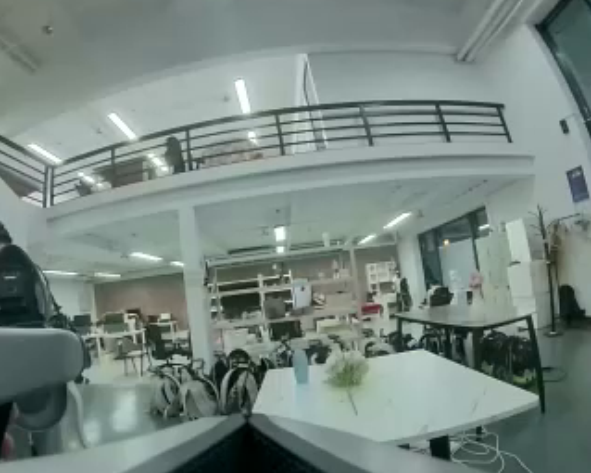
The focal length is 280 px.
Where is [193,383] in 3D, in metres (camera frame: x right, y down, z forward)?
(-0.814, 1.184, 1.969)

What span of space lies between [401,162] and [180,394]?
145.77 inches

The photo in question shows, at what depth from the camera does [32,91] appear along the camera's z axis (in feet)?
11.445

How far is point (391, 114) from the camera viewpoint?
403.8cm

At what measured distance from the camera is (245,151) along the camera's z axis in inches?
150.20

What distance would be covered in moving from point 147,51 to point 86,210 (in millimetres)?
2679

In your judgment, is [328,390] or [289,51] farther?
[289,51]

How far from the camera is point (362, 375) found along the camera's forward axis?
2.739ft

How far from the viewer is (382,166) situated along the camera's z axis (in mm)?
3659

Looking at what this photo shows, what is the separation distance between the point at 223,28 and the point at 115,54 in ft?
5.750

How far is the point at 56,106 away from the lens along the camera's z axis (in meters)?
3.790

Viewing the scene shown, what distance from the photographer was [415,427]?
51.6 centimetres

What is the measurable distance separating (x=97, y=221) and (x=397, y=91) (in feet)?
16.106

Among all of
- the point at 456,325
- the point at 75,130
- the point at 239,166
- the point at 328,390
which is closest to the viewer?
the point at 328,390

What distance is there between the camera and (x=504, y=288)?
163.72 inches

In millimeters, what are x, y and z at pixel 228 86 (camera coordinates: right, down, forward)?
(-1322, -3201, 5546)

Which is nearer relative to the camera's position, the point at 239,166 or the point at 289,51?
the point at 239,166

